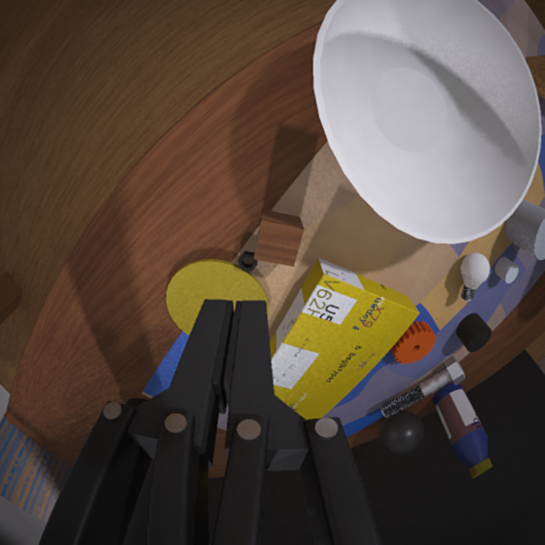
Query: If I'm looking through this camera, how far away is the coaster at pixel [208, 285]? Give it in centimeters.
Result: 20.0
Query: quick check: the block at pixel [278, 237] or the gear at pixel [412, 338] closer to cam?
Result: block
Query: Quick one: depth of the nut at pixel [245, 265]? Give it in centimeters.
Result: 19.2
Query: Which of these two is further from the camera: the bulb at pixel [473, 273], the bowl at pixel [428, 113]?
Result: bulb
Query: At what distance from the camera does the spot at pixel [152, 199] appear? Give it in centimeters.
Result: 17.1
Query: What is the distance between the camera and the box at pixel [334, 337]? Give it in centimeters.
Result: 19.6
Query: Please compare the spot at pixel [18, 289] and the spot at pixel [246, 282] and say which is nearer to the camera.
Result: spot at pixel [246, 282]
Query: Does the spot at pixel [384, 239] sit beyond the 8.3 centimetres mark from the camera? True or false?
Result: true
